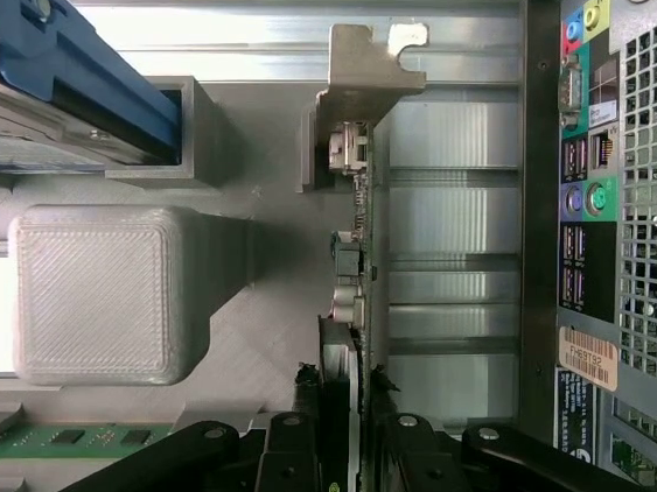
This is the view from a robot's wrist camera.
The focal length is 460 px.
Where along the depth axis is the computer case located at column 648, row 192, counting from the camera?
0.149 meters

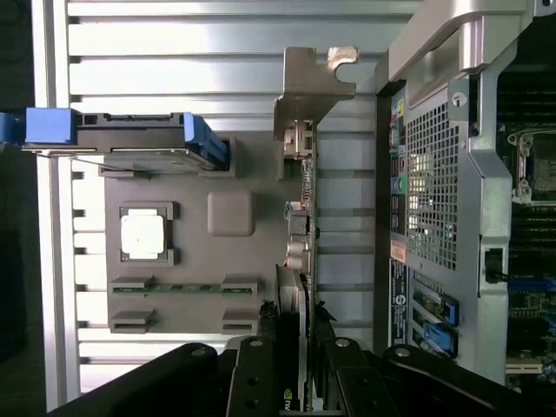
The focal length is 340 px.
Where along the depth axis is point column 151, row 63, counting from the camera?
0.354 meters

